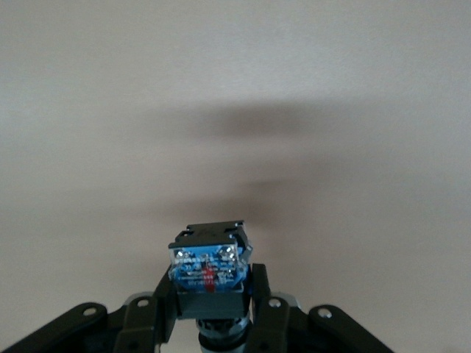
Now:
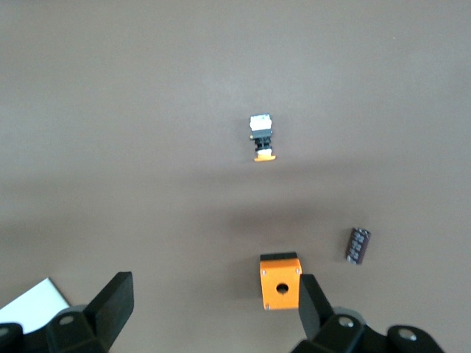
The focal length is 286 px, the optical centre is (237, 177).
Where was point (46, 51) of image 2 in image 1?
out of view
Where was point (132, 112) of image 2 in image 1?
[97, 166]
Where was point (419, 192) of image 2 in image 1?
out of view
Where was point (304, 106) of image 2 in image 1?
[416, 176]
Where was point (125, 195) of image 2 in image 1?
[89, 295]
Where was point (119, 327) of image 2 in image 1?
on the gripper
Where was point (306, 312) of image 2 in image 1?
on the gripper
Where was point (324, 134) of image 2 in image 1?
[443, 225]
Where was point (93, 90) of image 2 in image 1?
[22, 122]
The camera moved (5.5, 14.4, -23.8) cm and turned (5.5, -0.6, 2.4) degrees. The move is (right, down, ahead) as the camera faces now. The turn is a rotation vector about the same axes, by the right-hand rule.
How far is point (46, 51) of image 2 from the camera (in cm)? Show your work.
Match in image 1: out of view, so can't triangulate
Depth ≈ 52.0 cm
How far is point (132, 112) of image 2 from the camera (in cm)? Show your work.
Match in image 1: (97, 166)
Lens distortion: small
Without the rotation = (97, 166) rotated by (-5.5, 0.6, -2.4) degrees = (101, 199)
Disparity in y = 199 - 112 = 87 px
Pixels from centre = 199 - 177 = 22 px
Depth = (focal length * move down - pixels from centre * move ahead) / disparity = (286 * 14.4 - 22 * (-23.8)) / 87 = (4118.4 - (-523.6)) / 87 = 4642 / 87 = 53.4 cm
